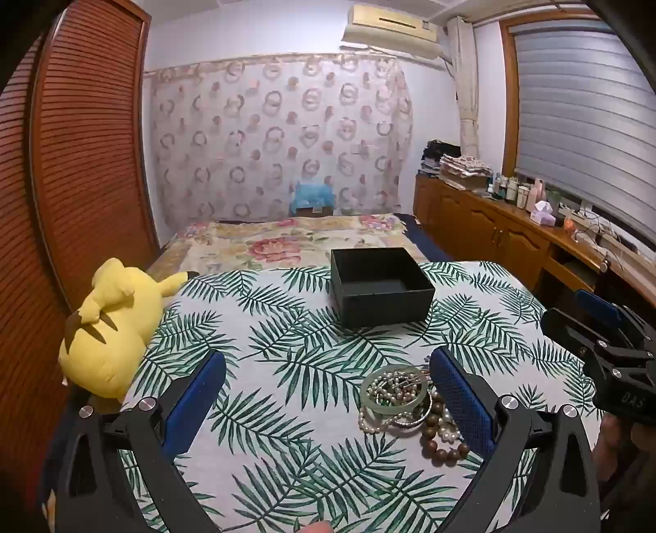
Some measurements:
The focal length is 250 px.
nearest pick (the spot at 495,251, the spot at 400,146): The spot at 495,251
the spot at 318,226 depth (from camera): 1.5 metres
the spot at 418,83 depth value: 1.7 metres
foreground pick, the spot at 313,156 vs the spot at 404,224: The spot at 404,224
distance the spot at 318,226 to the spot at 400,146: 1.3 metres
